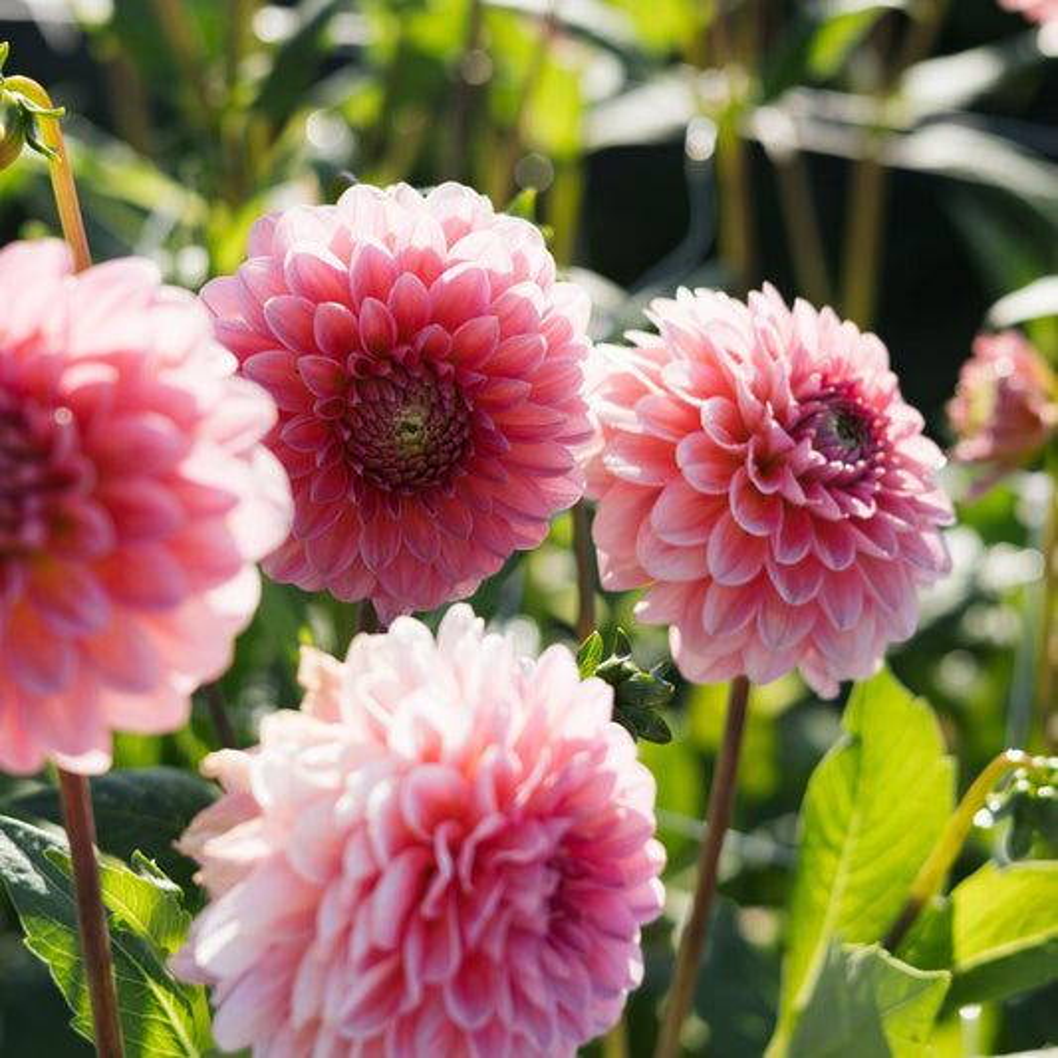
Prompt: What is the real-world size of the large green leaf at [864, 830] at its longest in cm?
Response: around 10 centimetres

Prompt: is the dahlia center disc at [407, 427] thinner than 1.5 centimetres across
Response: no

Prompt: Do you know how wide the large green leaf at [864, 830] is in cm?
Response: around 4 centimetres

Prompt: Does the flower bud at [1003, 403] measure less than 7.4 centimetres from side to side?
Response: yes

Prompt: farther from camera: the dahlia bloom at [409, 388] or the flower bud at [1003, 403]?
Response: the flower bud

Prompt: Looking at this photo, what's the depth of the dahlia center disc at [407, 427] in cm?
Response: around 52 centimetres

Prompt: i wonder if the dahlia bloom at [409, 388] is wider than 20 centimetres
Response: no

